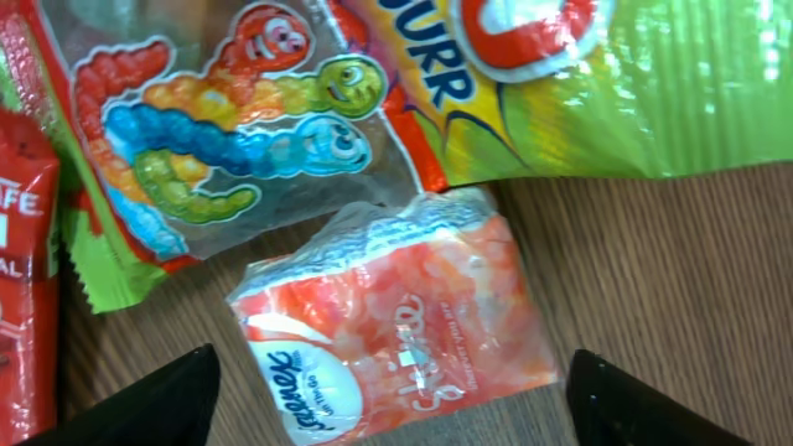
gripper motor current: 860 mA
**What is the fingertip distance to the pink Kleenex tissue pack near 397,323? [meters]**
Roughly 0.011 m.

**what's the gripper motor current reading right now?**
860 mA

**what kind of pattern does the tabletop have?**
a streaky wood grain

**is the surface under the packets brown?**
yes, the surface under them is brown.

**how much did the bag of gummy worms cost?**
can't tell from the photo

